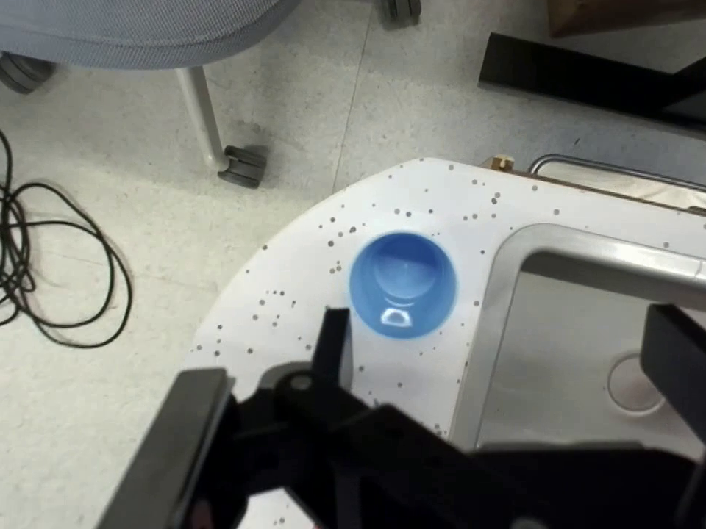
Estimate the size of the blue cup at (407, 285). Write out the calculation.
Physical span ≈ 6.1 cm
Edge pixels: (349, 285), (457, 285)
Span in pixels = 457 - 349 = 108 px
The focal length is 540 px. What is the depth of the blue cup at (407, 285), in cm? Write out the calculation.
Distance = focal length × physical span / span in pixels = 540 × 6.1 / 108 = 30.5 cm
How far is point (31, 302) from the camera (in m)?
0.863
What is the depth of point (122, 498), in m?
0.077
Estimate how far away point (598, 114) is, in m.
0.825
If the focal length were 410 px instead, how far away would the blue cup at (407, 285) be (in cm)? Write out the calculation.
Distance = focal length × physical span / span in pixels = 410 × 6.1 / 108 = 23.2 cm
